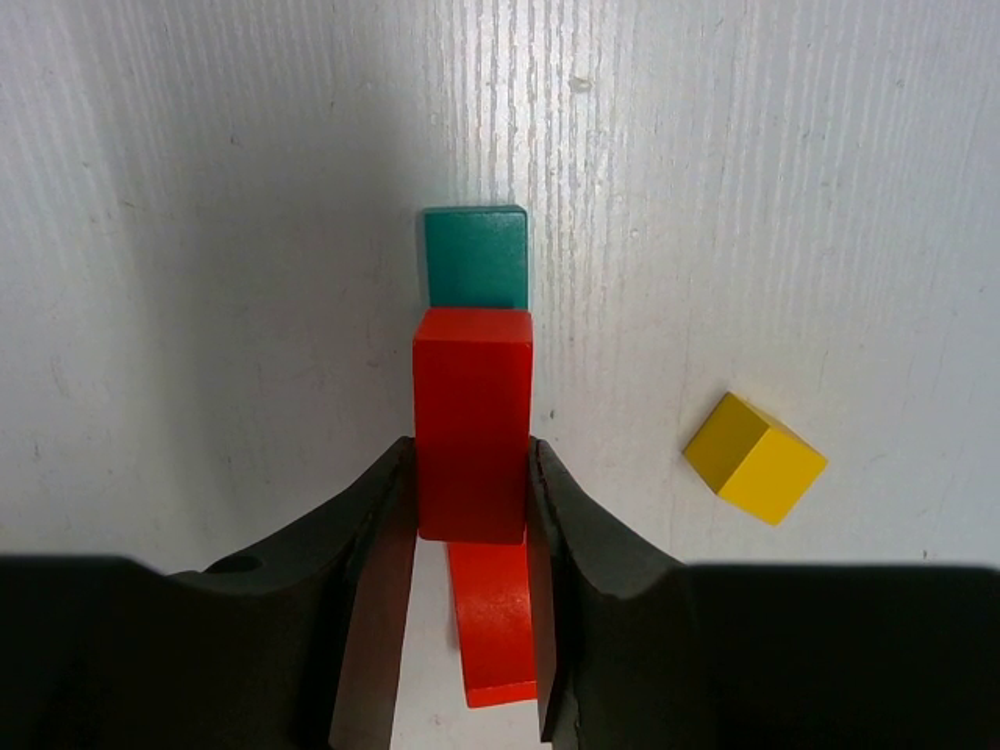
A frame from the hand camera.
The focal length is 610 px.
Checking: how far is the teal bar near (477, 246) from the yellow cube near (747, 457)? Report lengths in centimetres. 9.5 centimetres
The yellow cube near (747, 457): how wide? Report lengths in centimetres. 3.4 centimetres
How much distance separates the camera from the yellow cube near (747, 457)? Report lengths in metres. 0.171 metres
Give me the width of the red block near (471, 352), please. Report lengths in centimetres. 2.4 centimetres
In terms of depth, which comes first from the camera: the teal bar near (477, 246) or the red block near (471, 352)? the red block
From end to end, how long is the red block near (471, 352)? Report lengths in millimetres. 55 millimetres
